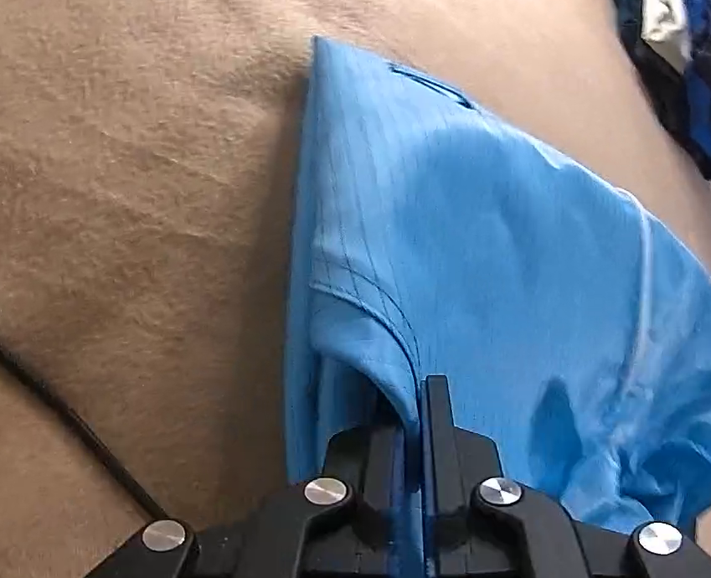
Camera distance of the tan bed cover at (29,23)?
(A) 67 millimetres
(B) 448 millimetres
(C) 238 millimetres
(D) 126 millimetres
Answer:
D
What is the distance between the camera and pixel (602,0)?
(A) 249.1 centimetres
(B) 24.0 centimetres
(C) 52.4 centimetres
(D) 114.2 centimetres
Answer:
C
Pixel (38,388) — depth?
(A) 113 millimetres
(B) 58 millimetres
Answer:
A
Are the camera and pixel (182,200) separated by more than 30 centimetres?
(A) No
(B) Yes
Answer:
A
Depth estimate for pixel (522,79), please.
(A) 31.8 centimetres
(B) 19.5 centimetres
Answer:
A
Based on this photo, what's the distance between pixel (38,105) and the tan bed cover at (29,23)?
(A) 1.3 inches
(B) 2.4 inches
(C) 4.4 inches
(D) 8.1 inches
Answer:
A
